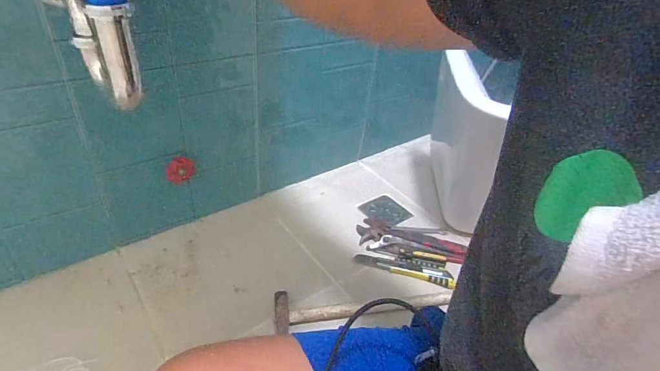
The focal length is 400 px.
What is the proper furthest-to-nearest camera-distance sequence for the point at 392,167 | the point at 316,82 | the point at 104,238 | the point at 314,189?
1. the point at 392,167
2. the point at 314,189
3. the point at 316,82
4. the point at 104,238

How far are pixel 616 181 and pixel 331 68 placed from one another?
0.719 m

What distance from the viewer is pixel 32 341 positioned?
0.614m

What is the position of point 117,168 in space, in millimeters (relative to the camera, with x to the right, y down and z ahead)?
(-375, -30, 703)

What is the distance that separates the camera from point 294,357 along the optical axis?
44.8 cm

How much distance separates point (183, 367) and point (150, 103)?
1.476ft

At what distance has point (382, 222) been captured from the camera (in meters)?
0.902

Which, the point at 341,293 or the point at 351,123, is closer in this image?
the point at 341,293

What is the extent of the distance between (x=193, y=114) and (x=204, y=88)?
54mm

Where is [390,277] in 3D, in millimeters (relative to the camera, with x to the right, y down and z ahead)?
(116, 177, 769)

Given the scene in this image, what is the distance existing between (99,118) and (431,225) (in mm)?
689

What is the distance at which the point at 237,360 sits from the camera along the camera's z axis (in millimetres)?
433

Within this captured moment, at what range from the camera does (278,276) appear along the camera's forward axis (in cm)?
74.6

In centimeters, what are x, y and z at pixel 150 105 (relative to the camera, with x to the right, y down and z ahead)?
(-30.9, -13.7, 68.6)

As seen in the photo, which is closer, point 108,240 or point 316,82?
point 108,240

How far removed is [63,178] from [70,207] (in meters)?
0.057

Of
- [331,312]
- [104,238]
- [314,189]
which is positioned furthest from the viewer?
[314,189]

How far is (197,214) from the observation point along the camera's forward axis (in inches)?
33.75

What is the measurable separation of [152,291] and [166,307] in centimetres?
4.9

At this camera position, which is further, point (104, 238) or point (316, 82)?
point (316, 82)

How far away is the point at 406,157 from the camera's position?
3.721 ft

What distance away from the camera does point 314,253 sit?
0.804 m

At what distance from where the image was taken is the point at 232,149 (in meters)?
0.844
